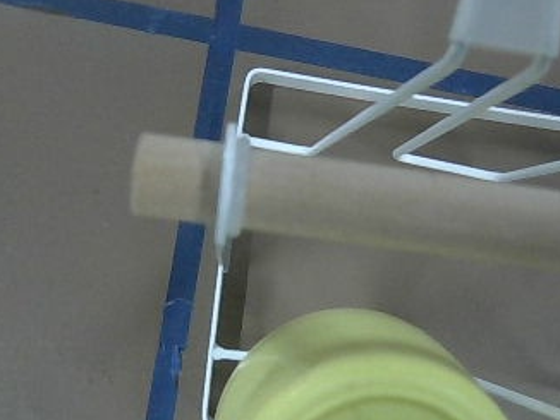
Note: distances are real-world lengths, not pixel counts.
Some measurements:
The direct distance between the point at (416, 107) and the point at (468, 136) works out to 0.023m.
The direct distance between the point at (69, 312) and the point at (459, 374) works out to 0.184m.
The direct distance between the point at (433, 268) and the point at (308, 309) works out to 0.050m.
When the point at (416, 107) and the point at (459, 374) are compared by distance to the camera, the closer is the point at (459, 374).
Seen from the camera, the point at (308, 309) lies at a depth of 0.296m.
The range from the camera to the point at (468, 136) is 0.306m.
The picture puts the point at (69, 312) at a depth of 0.293m.
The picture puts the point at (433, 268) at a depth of 0.300m.
